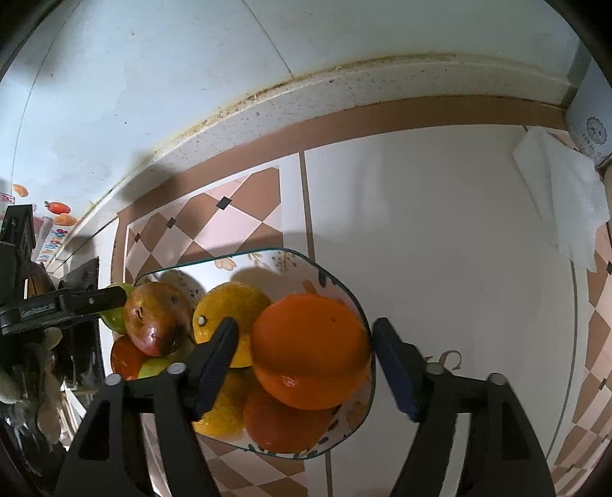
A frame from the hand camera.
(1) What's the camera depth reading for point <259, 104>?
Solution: 7 in
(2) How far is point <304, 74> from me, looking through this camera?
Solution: 6 in
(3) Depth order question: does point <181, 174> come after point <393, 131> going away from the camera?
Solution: yes
